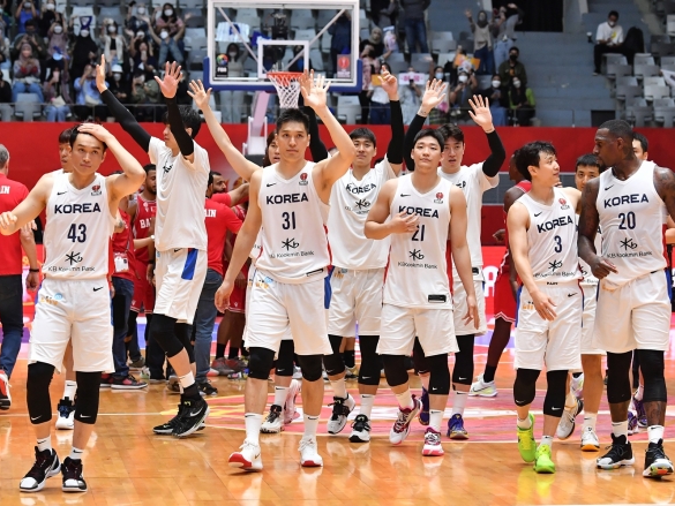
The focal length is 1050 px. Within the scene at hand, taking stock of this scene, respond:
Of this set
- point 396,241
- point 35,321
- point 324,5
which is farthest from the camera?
point 324,5

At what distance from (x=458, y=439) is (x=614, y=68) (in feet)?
61.6

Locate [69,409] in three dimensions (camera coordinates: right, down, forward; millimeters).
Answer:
(-2273, 1332, 8892)

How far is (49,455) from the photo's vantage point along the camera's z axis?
667 centimetres

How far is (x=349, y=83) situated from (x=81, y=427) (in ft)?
39.7

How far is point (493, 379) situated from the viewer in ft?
35.1

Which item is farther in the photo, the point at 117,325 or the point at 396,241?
the point at 117,325

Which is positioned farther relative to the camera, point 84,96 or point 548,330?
point 84,96

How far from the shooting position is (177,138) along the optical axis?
8.23 m

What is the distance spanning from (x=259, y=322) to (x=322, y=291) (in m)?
0.50

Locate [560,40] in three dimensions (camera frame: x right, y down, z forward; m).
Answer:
(5.67, -5.40, 26.83)

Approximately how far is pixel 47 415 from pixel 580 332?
371cm

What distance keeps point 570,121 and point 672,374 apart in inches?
450

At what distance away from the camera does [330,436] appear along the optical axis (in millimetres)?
8523

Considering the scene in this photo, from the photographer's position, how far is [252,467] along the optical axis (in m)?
7.06

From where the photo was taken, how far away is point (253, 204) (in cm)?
751

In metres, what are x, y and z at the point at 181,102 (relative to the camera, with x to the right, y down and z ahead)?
(-3.09, -3.00, 20.82)

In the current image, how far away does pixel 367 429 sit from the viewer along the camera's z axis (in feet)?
27.1

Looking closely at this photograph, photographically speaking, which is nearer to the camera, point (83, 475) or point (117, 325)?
point (83, 475)

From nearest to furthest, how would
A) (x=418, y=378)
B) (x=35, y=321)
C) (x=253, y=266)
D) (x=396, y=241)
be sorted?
(x=35, y=321) < (x=396, y=241) < (x=253, y=266) < (x=418, y=378)

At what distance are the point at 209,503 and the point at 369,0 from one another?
64.6ft

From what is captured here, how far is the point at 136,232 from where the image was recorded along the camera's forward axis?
11.4 metres

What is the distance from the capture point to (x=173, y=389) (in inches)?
421
